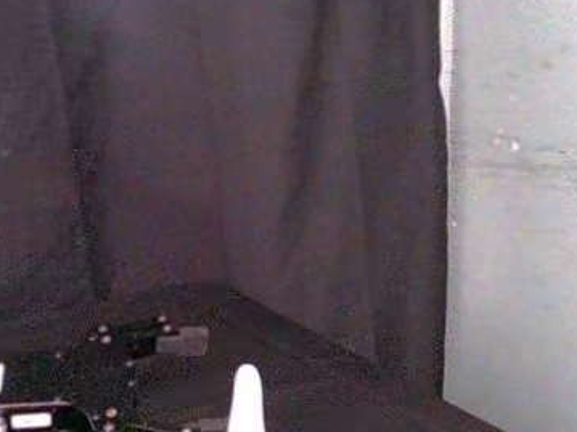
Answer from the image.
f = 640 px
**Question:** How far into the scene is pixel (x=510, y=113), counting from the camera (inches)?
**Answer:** 32.7 inches

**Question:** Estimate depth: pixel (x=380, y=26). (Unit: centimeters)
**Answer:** 85.8 centimeters

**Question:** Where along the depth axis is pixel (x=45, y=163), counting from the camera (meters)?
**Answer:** 0.757 meters

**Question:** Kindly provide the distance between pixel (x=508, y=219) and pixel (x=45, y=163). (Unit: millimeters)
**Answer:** 593 millimeters

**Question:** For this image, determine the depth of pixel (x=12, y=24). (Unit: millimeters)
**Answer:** 696 millimeters

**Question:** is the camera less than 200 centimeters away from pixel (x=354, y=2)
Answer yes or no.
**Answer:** yes

